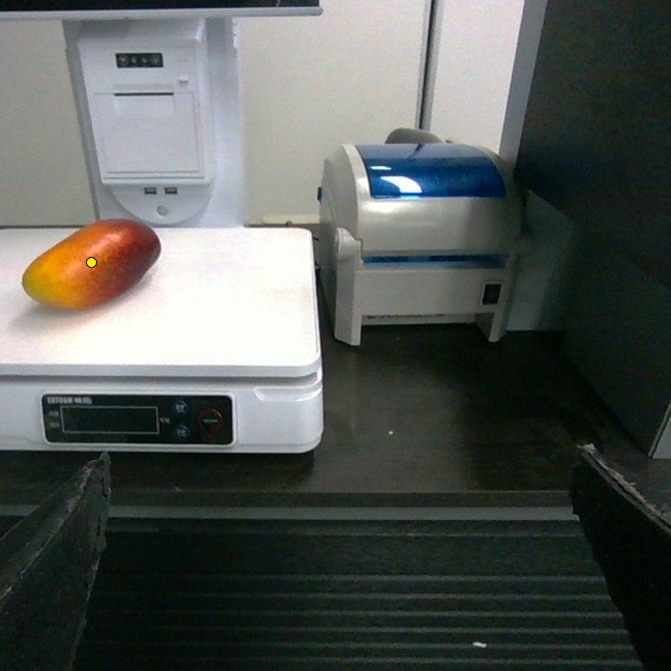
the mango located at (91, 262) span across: 59 millimeters
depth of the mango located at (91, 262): 422 millimeters
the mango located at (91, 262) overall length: 109 millimeters
